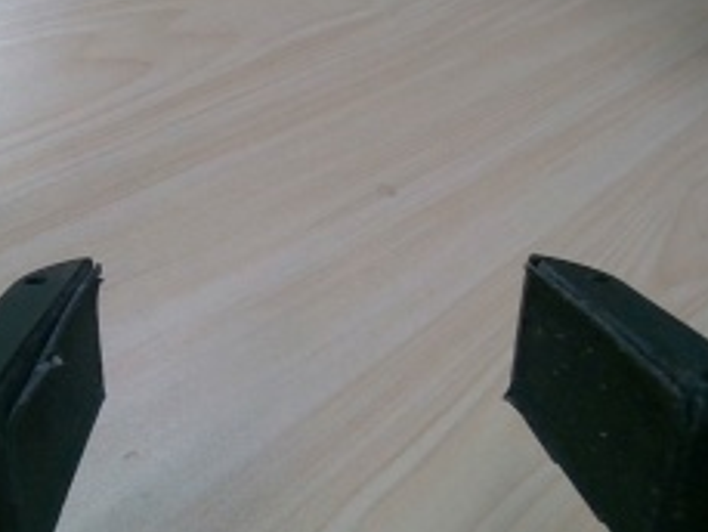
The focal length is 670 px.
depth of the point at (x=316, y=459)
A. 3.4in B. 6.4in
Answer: B
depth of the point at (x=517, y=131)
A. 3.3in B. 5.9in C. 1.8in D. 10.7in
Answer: D
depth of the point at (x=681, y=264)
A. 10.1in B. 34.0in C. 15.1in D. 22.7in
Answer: A
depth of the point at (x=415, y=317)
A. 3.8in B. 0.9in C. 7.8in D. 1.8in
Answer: C
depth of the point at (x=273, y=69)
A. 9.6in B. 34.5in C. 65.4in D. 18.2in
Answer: A
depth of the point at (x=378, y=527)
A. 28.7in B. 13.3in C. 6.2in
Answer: C
